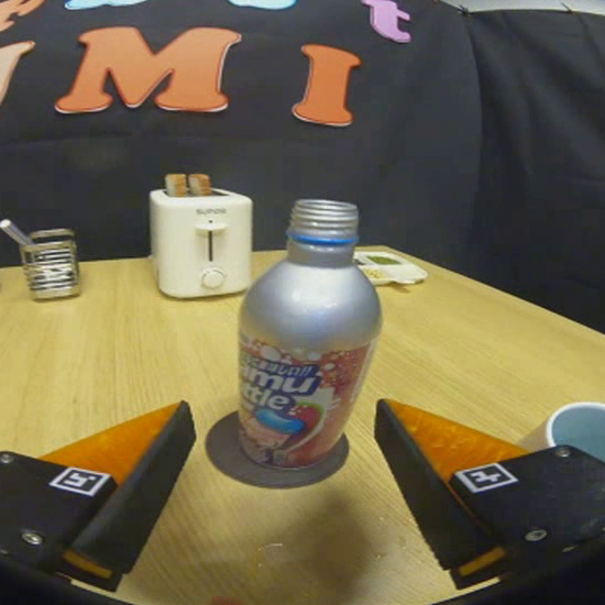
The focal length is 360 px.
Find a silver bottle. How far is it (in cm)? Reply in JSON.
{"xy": [311, 307], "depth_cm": 15.1}
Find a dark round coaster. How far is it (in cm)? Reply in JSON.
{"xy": [238, 466], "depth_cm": 19.7}
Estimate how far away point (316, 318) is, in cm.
15.0
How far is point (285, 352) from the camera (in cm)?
15.5
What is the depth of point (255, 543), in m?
0.142
